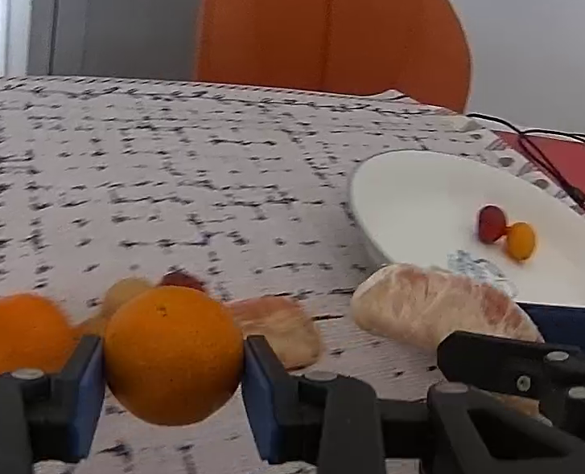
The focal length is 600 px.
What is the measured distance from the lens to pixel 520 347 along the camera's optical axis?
0.18m

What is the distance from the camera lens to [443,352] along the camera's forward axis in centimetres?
20.6

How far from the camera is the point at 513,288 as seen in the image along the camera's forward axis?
36.8 centimetres

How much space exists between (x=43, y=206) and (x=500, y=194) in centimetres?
31.5

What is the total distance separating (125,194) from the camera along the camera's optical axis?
0.34 metres

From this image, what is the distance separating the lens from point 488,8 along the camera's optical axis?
1232mm

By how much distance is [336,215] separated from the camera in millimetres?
388

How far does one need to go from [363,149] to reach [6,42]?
139.2 centimetres

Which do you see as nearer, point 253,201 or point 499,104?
point 253,201

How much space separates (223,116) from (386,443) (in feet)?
1.35

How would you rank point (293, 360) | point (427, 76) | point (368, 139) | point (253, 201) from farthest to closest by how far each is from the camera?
point (427, 76) > point (368, 139) > point (253, 201) > point (293, 360)

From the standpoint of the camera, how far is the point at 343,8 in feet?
2.83

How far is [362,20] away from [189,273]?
0.69 metres

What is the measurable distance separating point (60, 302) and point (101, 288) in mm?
23

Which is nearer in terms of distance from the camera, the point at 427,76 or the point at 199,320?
the point at 199,320

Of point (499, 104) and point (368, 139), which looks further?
point (499, 104)

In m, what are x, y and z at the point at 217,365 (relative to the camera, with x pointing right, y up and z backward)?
(-0.017, -0.030, -0.139)

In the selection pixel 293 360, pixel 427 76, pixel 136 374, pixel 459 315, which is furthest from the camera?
pixel 427 76

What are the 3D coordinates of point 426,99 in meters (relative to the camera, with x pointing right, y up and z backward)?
(0.216, 0.213, -0.918)

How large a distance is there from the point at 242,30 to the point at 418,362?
0.55 m

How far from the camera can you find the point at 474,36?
50.48 inches

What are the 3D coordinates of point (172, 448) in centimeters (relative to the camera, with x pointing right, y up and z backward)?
(-4.3, -8.1, -21.5)

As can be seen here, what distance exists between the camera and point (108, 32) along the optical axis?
1.60m
